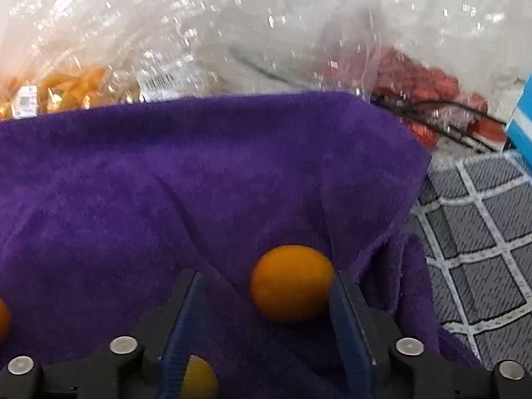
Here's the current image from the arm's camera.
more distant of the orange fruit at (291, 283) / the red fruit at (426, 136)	The red fruit.
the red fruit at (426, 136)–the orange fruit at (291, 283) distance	16 cm.
